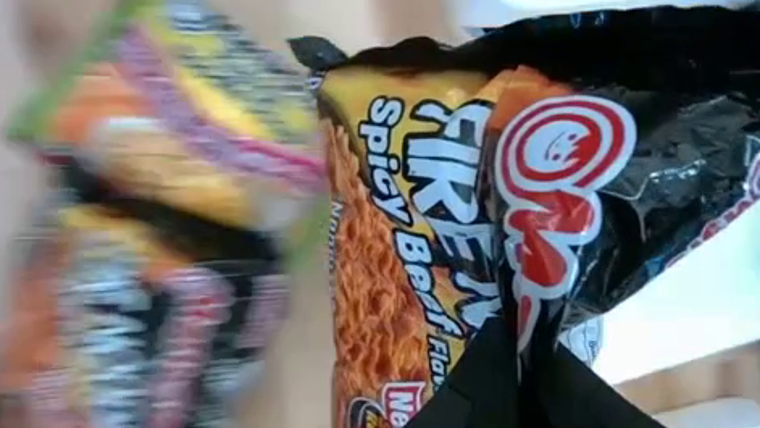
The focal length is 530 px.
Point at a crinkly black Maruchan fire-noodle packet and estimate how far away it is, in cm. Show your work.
Pixel: (149, 296)
Edges: (13, 295), (245, 383)
Apparent size = √((245 − 13)² + (383 − 295)²) = 248 px
Physical size ≈ 10.6 cm
Depth = focal length × physical size ÷ apparent size = 530 × 10.6 ÷ 248 = 22.7 cm
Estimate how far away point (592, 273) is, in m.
0.092
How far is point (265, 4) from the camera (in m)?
0.282
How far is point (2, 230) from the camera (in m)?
0.257
